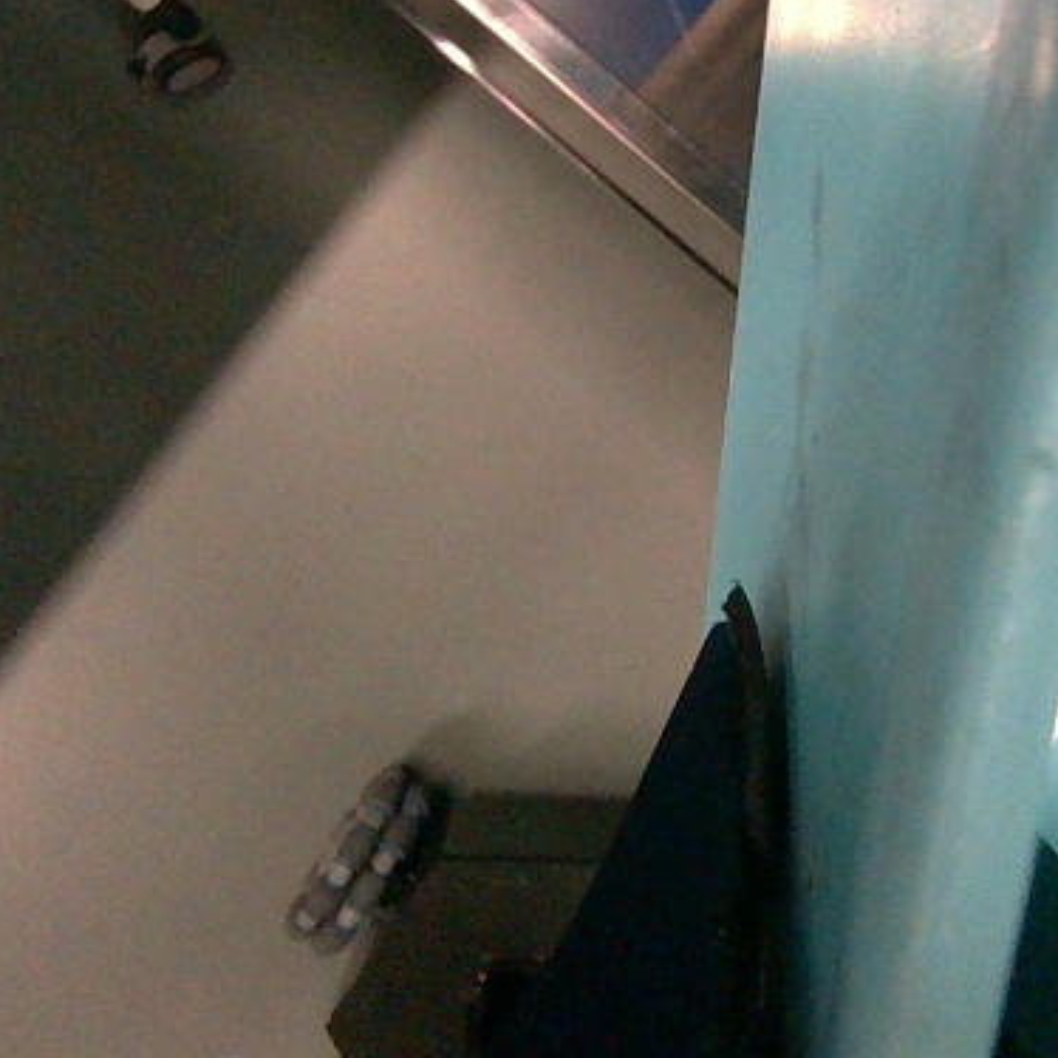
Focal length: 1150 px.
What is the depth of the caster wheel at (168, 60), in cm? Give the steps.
Actual size ≈ 6.4 cm
Opposite edges: (142, 80), (205, 32)
Size in the image = √((205 − 142)² + (80 − 32)²) = 79 px
Distance from the camera = focal length × actual size / size in the image = 1150 × 6.4 / 79 = 93.2 cm
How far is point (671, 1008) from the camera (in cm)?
6.1
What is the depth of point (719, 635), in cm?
9.2
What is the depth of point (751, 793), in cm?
8.1
